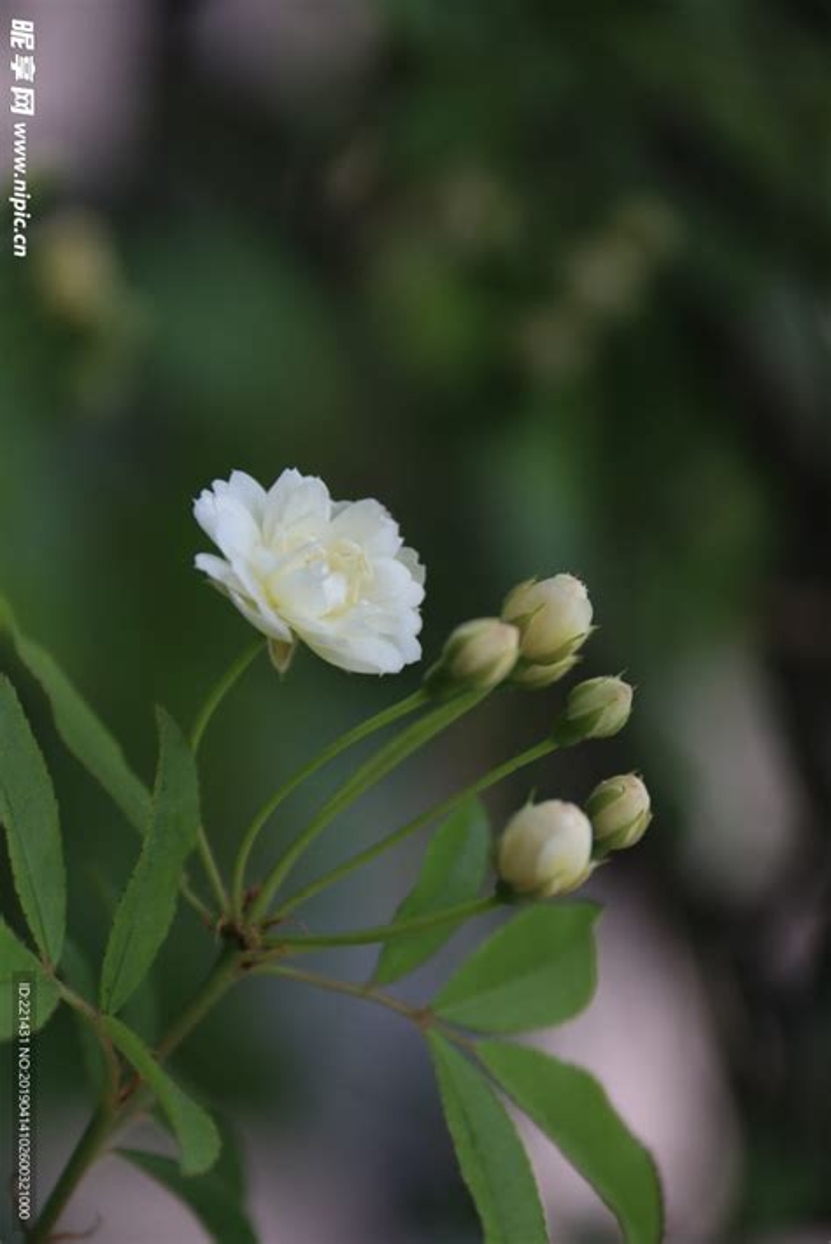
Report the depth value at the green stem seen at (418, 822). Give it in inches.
Somewhere near 9.9 in.
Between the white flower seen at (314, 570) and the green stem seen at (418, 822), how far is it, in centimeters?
2.8 cm or so.
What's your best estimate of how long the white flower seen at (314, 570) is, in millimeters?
About 28 mm, I think.
